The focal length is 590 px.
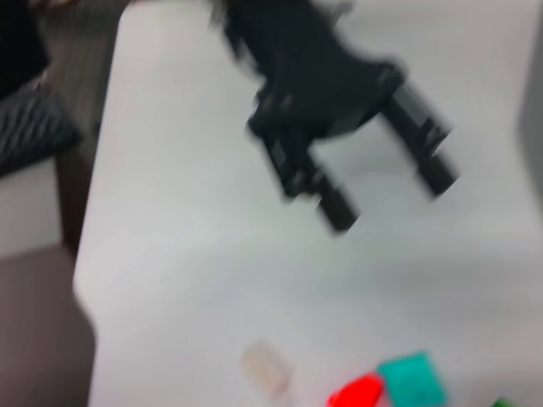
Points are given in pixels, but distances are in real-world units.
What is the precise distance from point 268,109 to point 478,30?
0.35m

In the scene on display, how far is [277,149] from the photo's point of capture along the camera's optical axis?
0.963 ft

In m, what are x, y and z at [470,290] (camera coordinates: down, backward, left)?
(0.056, -0.379, -0.129)

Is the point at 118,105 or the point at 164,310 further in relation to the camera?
the point at 118,105

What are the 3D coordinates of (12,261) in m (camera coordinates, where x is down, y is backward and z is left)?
(0.067, -0.693, 0.299)

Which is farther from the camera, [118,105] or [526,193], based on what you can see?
[118,105]

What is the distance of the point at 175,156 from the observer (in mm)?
493

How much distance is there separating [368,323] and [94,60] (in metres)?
1.51

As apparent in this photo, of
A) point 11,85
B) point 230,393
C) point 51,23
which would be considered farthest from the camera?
point 51,23

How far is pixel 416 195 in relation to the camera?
43.6cm

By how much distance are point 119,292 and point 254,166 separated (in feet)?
0.47

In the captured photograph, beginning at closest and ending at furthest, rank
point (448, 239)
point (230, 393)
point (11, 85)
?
point (230, 393) < point (448, 239) < point (11, 85)

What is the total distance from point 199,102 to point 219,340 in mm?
238

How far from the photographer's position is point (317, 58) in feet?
0.99

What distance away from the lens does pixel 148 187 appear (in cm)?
47.4

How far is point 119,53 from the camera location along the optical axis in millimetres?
597

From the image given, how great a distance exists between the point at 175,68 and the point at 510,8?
0.33m

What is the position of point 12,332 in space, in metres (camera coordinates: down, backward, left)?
(0.167, -0.774, 0.335)

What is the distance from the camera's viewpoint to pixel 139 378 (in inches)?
14.55

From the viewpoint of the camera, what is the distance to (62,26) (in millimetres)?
1830

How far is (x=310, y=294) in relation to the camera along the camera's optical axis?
0.39 metres

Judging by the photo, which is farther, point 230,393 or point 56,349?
point 56,349

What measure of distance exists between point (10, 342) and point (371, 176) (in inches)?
22.57
